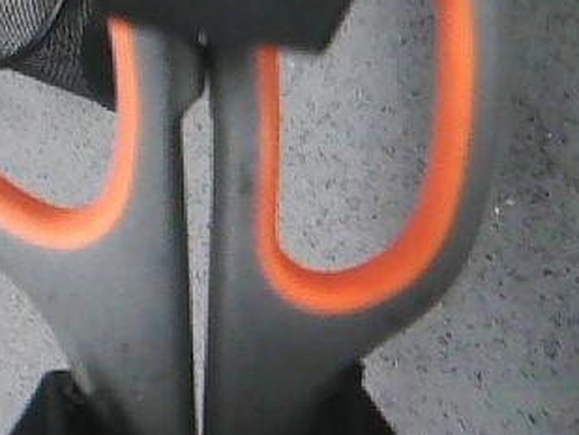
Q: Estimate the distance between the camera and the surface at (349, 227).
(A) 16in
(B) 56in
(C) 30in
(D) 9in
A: (A)
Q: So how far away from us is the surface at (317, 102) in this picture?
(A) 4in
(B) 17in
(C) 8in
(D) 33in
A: (B)
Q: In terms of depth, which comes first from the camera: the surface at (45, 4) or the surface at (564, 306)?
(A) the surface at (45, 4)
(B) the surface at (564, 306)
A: (B)
